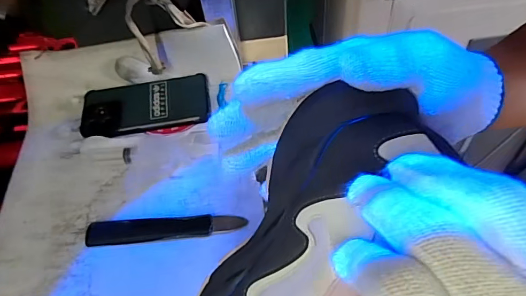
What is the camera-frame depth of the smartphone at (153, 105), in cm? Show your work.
Edges: (81, 116), (210, 97)
Real span across the view ≈ 17.3 cm
Span in the image = √((210 - 81)² + (116 - 97)²) = 130 px
Focal length ≈ 410 px
Distance = focal length × real span / span in the image = 410 × 17.3 / 130 = 54.6 cm
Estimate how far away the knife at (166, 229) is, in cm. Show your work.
Edges: (85, 235), (247, 223)
Real span across the view ≈ 17.4 cm
Span in the image = √((247 - 85)² + (235 - 223)²) = 162 px
Distance = focal length × real span / span in the image = 410 × 17.4 / 162 = 44.0 cm
